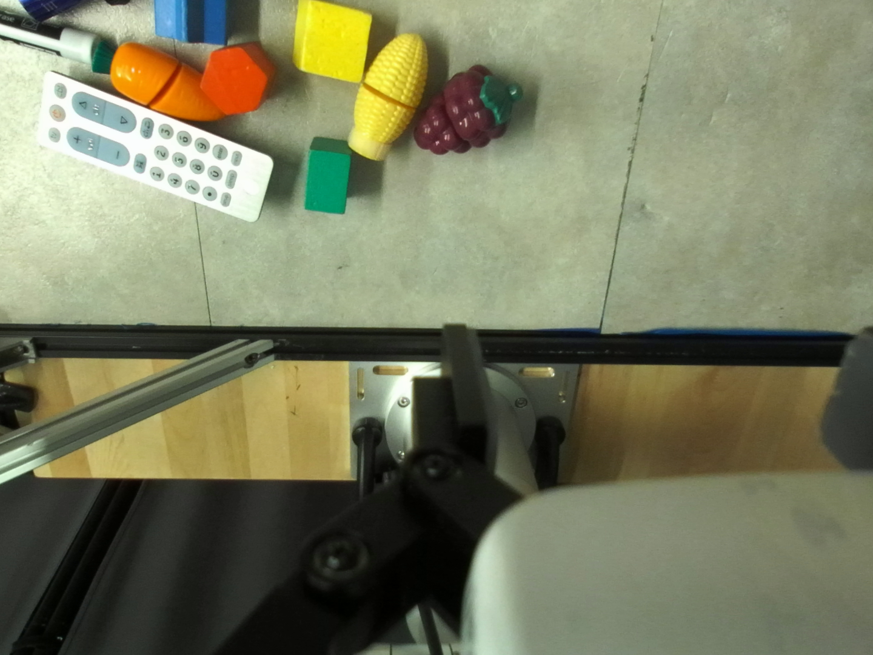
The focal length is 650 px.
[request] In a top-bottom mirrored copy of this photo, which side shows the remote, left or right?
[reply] left
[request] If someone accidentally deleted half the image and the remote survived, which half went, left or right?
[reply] right
